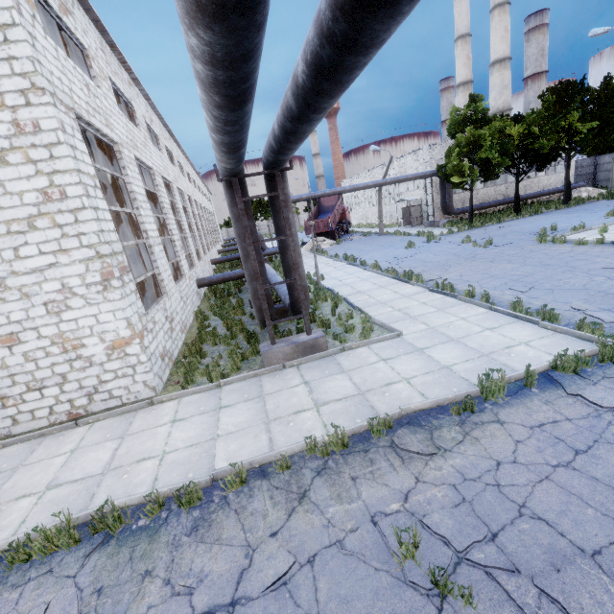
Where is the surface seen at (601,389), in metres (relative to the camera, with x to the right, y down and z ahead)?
(4.98, 1.41, 5.20)

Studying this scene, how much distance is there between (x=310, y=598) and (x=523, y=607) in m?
1.98

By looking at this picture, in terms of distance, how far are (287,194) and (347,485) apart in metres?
6.40

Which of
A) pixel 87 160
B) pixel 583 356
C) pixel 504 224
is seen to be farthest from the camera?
pixel 504 224

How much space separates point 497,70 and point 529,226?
35.6 meters

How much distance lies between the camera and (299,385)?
7.15m

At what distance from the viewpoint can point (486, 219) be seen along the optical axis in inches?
1037

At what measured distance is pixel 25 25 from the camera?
5.85m

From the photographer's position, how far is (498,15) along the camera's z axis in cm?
4031

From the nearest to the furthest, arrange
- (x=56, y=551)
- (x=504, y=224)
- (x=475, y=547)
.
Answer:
(x=475, y=547) < (x=56, y=551) < (x=504, y=224)

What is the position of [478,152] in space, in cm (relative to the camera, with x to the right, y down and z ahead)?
(1377, -1246, 2469)

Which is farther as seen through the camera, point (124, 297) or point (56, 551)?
point (124, 297)

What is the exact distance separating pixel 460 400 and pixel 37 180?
9.42 meters

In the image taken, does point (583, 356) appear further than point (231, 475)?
Yes

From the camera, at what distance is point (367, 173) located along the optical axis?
146ft

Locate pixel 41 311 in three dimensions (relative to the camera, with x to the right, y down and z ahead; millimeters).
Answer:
(-5971, 97, 6910)

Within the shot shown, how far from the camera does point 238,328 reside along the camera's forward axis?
36.8ft

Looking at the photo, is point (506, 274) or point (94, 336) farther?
point (506, 274)

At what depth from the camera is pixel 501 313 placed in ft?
28.9

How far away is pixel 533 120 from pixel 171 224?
27.9 m

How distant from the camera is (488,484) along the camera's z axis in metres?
3.97

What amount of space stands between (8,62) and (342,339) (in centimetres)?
908

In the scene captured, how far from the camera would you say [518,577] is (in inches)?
117
